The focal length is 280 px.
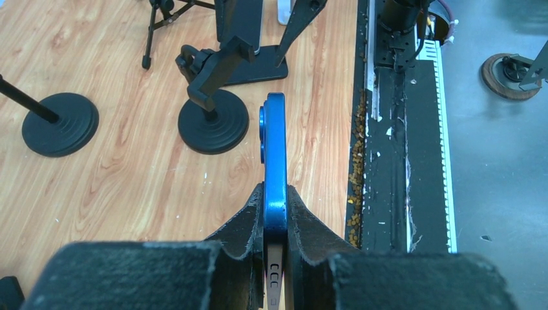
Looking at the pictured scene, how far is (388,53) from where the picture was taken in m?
0.493

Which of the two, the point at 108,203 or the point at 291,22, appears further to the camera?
the point at 108,203

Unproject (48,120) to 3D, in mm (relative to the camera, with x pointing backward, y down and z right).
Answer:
(-422, -57, -353)

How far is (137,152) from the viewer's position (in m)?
0.436

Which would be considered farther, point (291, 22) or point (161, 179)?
point (161, 179)

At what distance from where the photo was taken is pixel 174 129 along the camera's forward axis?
45.0 cm

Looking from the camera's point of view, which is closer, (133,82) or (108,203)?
(108,203)

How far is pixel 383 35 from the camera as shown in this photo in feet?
1.658

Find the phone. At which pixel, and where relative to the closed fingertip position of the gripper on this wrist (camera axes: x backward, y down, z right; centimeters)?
[274, 142], offset (4.7, -2.3, 0.0)

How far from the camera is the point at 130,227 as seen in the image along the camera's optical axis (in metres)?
0.394

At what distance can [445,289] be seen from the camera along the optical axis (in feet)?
0.104

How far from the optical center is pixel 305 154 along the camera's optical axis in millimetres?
432

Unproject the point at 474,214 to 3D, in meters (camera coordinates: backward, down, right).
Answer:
(-0.393, 0.080, 0.278)

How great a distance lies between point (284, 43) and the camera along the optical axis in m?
0.257

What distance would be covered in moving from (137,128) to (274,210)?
1.412ft

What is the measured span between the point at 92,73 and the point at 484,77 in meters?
0.685

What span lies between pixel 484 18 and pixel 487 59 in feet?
0.346

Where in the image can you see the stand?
(213,110)

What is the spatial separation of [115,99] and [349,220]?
42.9cm
